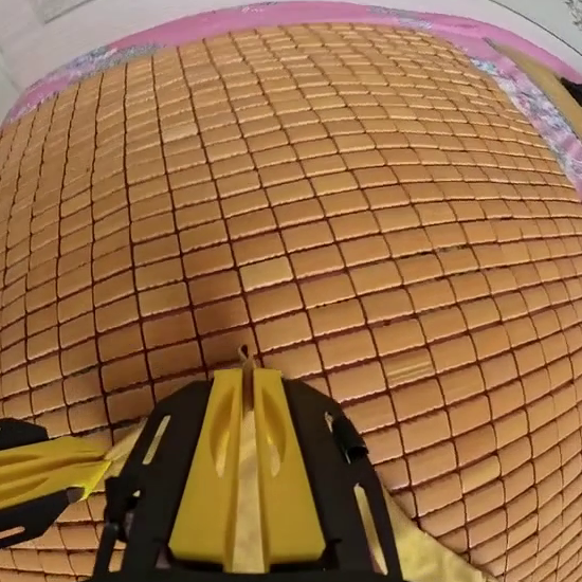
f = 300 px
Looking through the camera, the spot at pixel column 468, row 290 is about 24 cm away.
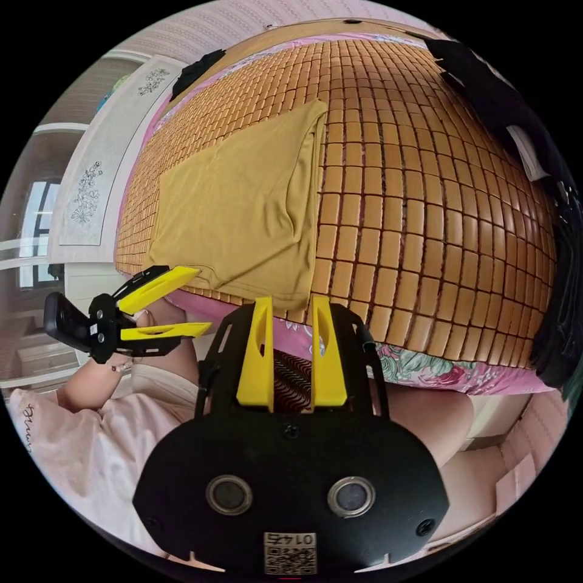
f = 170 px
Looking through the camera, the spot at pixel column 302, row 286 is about 22 cm away.
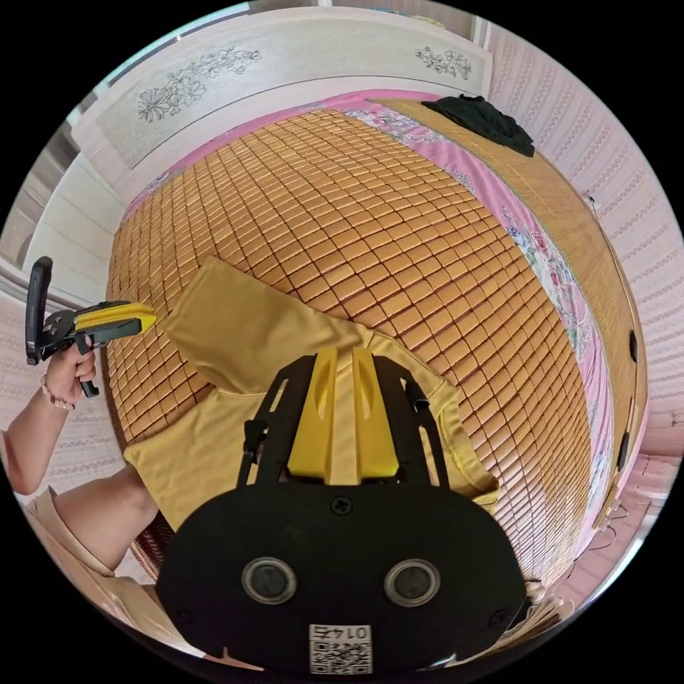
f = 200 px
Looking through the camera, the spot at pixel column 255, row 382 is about 29 cm away.
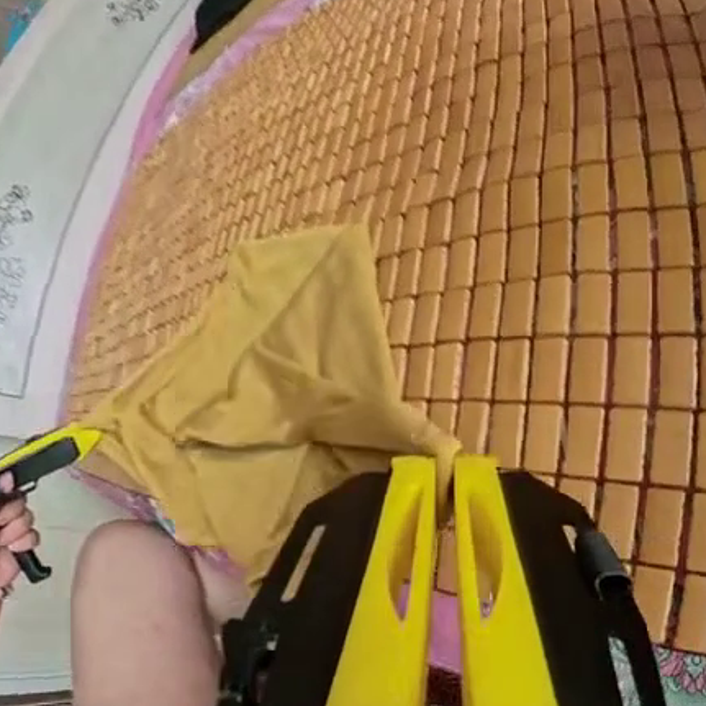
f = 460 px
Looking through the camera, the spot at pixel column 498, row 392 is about 29 cm away.
